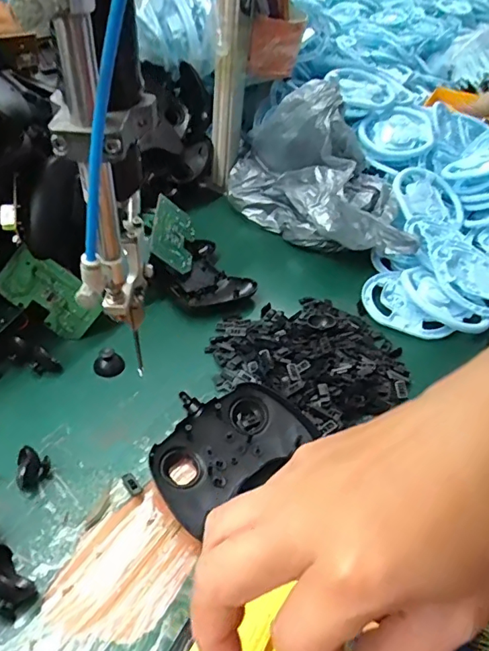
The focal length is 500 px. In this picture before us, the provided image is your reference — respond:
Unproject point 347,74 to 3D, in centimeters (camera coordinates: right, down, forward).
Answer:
(15.0, -36.6, 72.3)

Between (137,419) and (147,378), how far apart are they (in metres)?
0.044

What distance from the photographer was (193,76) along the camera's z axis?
2.221ft

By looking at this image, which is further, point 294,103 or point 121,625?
point 294,103

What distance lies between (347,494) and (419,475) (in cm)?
2.5

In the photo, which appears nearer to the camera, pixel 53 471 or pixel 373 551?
pixel 373 551

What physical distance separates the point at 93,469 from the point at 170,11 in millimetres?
606

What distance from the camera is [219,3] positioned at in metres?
0.591

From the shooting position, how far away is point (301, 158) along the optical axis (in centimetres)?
64.9

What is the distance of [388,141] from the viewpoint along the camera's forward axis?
0.673 metres

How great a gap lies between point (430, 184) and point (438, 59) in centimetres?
75.3

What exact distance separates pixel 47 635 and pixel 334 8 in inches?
62.47

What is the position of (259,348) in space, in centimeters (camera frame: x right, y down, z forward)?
(1.4, 2.2, 46.6)

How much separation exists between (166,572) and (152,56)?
27.08 inches

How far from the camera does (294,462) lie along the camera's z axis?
20.3 centimetres

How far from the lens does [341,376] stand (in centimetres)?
43.4

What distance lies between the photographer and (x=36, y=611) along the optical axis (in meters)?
0.297

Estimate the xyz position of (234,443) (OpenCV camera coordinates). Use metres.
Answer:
(-0.008, 0.091, 0.383)

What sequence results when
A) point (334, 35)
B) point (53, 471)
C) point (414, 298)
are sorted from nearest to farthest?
point (53, 471), point (414, 298), point (334, 35)

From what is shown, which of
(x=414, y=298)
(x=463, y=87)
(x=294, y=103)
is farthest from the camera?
(x=463, y=87)

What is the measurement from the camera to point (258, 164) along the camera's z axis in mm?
718

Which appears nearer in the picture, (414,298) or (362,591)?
(362,591)

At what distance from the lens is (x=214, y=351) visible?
474 mm
